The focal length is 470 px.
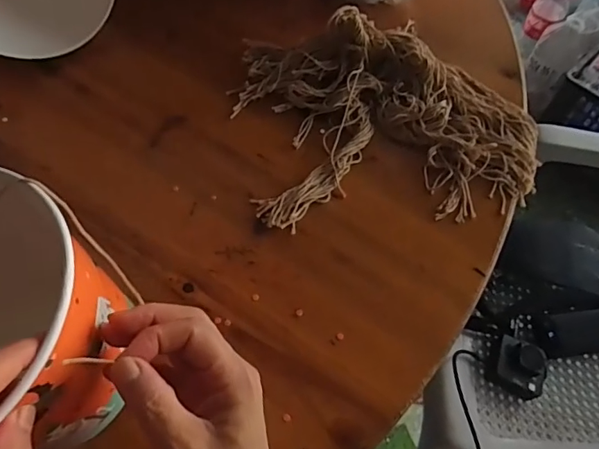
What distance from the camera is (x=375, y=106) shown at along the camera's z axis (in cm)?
50.2

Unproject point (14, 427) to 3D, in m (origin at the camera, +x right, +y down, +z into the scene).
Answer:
(-0.127, 0.091, 0.214)

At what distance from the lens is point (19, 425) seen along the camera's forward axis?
21.7 cm

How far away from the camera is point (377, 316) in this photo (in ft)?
1.287

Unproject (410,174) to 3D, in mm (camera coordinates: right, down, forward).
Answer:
(111, -49, 466)

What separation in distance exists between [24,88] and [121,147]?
141mm

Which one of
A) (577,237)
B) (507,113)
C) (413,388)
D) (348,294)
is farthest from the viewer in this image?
(577,237)

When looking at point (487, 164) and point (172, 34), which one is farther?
point (172, 34)

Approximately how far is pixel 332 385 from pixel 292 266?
0.105 metres

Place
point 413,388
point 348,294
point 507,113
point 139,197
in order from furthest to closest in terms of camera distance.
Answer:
1. point 507,113
2. point 139,197
3. point 348,294
4. point 413,388

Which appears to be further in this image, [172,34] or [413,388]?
[172,34]

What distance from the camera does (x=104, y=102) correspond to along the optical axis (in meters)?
0.503

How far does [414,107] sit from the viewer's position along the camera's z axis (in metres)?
0.485

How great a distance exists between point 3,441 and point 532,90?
166.7 centimetres

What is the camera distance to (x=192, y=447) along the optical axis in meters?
0.227

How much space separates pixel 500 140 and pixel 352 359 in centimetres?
27.6

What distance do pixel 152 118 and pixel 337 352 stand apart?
0.983 feet

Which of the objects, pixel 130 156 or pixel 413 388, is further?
pixel 130 156

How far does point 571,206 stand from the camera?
132.6 cm

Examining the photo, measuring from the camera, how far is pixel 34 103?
1.632ft

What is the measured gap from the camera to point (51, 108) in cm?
49.5

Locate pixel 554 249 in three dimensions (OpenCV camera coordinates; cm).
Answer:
(43.7, 4.3, 79.3)

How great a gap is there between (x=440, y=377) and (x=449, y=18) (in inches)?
20.15
